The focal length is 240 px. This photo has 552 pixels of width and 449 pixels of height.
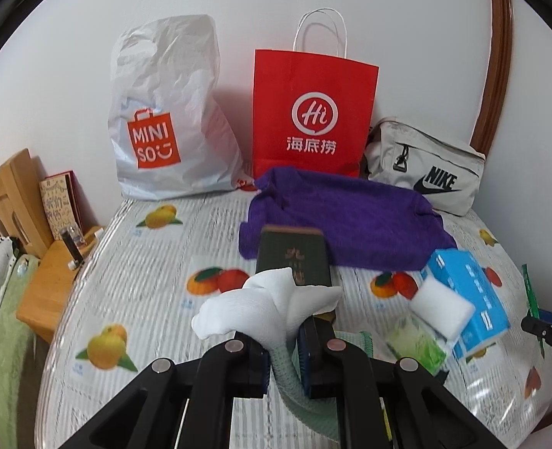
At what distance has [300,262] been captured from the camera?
24.5cm

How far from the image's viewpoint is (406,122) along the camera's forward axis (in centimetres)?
43.8

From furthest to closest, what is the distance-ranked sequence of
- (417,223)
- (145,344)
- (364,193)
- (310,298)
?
(364,193)
(417,223)
(145,344)
(310,298)

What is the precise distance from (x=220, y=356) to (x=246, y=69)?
538mm

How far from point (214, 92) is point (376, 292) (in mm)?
508

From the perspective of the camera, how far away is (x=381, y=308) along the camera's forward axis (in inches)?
10.79

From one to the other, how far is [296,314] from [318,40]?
0.554m

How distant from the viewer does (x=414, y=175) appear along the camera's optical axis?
1.479 feet

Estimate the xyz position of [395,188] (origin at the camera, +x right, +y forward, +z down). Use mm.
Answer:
(259, 464, -82)

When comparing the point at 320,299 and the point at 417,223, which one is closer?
the point at 320,299

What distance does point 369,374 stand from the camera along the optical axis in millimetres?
57

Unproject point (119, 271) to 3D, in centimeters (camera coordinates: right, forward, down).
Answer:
(-22.9, 28.6, 6.5)

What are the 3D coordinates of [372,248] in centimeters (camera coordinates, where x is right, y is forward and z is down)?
(13.3, 30.8, 3.3)

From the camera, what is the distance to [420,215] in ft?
1.401

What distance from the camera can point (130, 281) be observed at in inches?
10.85

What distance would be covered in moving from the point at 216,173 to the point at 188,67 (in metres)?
0.196

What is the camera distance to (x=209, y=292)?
0.279m

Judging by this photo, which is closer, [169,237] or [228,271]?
[228,271]

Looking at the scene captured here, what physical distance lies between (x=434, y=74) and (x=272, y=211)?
1.966ft

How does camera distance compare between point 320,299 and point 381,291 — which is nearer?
point 320,299

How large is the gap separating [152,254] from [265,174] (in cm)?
24.5

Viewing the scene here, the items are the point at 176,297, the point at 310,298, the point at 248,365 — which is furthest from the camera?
the point at 176,297

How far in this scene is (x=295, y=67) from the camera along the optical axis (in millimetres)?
347
